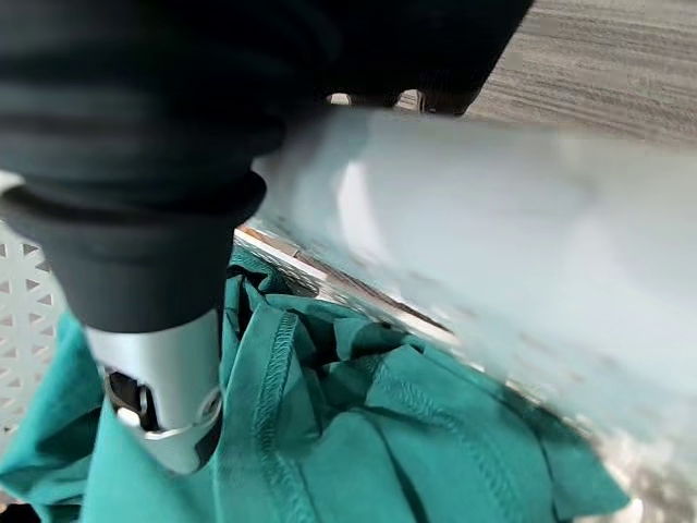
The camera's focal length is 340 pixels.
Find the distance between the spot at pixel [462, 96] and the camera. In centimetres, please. 9.2
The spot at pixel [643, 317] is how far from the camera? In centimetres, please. 5.7
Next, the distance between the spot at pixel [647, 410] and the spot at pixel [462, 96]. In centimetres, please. 8.6
